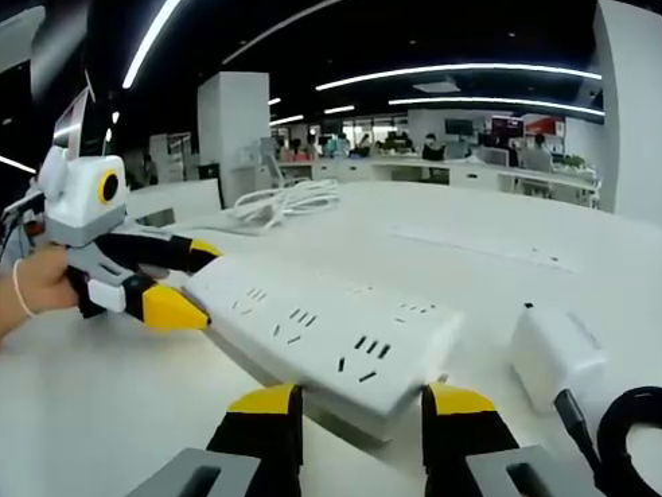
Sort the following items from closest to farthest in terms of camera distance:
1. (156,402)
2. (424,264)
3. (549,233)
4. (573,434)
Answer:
(573,434) < (156,402) < (424,264) < (549,233)

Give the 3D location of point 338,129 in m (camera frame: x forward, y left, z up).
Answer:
(5.155, -0.101, 2.279)

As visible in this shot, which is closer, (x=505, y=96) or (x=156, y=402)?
(x=156, y=402)

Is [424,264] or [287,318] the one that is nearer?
[287,318]

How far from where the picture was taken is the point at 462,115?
4462mm

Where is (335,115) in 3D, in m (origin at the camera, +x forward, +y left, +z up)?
(5.164, -0.040, 2.614)

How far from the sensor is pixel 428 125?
480.4cm

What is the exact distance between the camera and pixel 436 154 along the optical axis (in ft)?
8.811

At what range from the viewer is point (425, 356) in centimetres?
11.2

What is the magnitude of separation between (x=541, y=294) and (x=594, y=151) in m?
5.318

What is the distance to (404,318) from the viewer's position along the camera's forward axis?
0.443ft

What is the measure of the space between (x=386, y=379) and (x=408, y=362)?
12 mm

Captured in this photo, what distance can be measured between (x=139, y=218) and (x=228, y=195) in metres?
2.307

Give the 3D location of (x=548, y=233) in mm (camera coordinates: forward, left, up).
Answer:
(350, -336, 29)

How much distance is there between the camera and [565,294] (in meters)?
0.185

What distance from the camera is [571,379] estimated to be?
78 millimetres

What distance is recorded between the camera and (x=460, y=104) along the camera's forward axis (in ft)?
14.455

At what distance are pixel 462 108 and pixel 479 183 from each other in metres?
3.477

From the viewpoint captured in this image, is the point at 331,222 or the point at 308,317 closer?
the point at 308,317

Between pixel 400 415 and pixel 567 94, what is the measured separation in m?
5.551

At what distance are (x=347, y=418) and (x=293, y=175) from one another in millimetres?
3333

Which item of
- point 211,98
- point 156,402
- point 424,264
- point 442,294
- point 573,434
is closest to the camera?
point 573,434

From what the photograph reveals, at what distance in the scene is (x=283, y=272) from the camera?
0.645 ft
